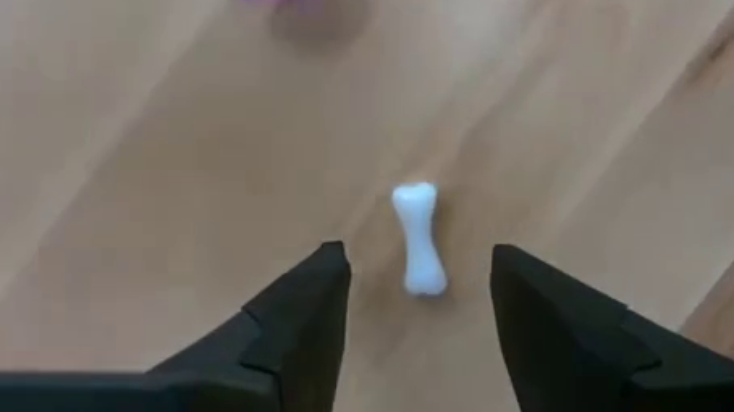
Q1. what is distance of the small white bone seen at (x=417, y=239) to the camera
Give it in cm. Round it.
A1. Roughly 12 cm

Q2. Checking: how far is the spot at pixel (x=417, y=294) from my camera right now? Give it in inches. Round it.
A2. Roughly 5 in

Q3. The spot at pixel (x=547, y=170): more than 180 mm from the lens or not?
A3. No

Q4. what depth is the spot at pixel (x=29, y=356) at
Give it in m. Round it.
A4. Roughly 0.11 m

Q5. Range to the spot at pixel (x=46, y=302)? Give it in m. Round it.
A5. Roughly 0.11 m

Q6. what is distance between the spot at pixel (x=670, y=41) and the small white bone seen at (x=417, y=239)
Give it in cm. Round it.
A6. Roughly 7 cm

